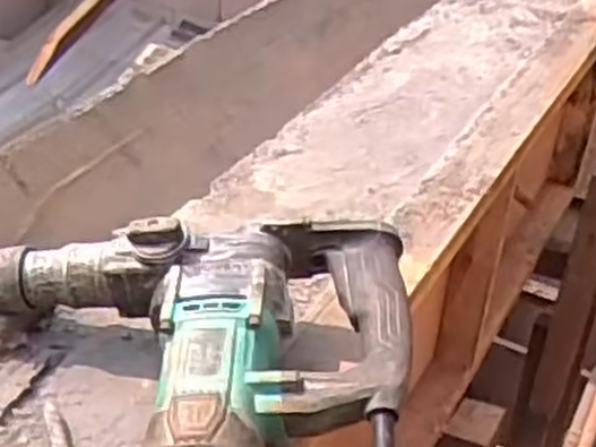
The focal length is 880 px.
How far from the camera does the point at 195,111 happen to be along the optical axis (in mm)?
1329

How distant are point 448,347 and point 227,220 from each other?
1.576 feet

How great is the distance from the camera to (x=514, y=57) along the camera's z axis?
1.29 m

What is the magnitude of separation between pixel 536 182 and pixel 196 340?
110.5 centimetres

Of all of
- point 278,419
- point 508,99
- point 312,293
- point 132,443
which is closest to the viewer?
point 278,419

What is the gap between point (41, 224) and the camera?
3.709ft

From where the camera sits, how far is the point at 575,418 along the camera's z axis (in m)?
2.61

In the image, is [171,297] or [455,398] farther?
[455,398]

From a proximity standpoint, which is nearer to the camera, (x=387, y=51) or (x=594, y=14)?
(x=387, y=51)

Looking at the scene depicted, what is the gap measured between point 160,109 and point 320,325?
24.75 inches

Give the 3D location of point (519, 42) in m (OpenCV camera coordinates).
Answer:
(0.333, -0.272, 1.340)

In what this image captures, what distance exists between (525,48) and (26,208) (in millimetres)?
754

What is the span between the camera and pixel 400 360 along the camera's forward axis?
621 millimetres

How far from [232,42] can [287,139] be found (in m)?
0.42

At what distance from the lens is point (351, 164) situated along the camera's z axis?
39.95 inches

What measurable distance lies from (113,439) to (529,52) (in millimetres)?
905

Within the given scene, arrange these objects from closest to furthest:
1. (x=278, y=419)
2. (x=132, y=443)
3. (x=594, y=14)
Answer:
(x=278, y=419) < (x=132, y=443) < (x=594, y=14)

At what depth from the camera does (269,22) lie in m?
1.49

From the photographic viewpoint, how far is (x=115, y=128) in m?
1.23

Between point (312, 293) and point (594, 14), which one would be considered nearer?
point (312, 293)

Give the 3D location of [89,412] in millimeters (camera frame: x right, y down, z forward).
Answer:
(-165, 150, 687)

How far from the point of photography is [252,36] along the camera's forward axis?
4.732ft

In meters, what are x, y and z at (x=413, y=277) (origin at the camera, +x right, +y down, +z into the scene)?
(0.108, 0.051, 0.824)
